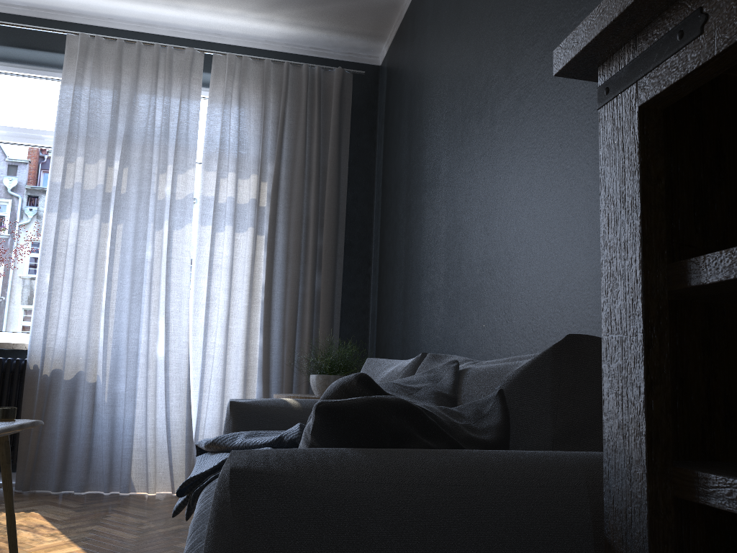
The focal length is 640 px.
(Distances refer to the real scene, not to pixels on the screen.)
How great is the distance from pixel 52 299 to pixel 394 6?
2.72 meters

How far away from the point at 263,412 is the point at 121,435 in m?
1.40

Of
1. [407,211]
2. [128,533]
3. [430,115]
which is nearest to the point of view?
[128,533]

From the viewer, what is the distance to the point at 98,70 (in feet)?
13.1

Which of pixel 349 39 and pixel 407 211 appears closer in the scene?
pixel 407 211

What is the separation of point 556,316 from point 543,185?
0.41m

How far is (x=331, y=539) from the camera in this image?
754mm

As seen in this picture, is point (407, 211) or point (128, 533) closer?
point (128, 533)

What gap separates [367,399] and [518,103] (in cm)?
149

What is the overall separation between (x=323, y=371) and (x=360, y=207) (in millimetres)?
1527

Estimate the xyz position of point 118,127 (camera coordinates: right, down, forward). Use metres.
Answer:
(-1.56, -1.00, 3.99)

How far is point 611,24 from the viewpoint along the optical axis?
769 mm

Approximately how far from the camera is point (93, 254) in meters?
3.86

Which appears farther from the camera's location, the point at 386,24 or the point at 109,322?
the point at 386,24

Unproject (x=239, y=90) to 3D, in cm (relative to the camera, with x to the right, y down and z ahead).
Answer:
(-85, -128, 418)

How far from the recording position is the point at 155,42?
4.10 m

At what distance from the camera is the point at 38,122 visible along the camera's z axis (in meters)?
4.27

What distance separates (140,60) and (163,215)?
1.03 metres

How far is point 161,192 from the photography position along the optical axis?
3.93 meters

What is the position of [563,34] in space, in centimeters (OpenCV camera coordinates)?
(58, -75, 188)

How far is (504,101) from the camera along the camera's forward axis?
90.1 inches

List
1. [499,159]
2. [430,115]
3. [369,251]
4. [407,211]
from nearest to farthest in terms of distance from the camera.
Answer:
[499,159] → [430,115] → [407,211] → [369,251]

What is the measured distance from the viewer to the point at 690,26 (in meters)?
0.69
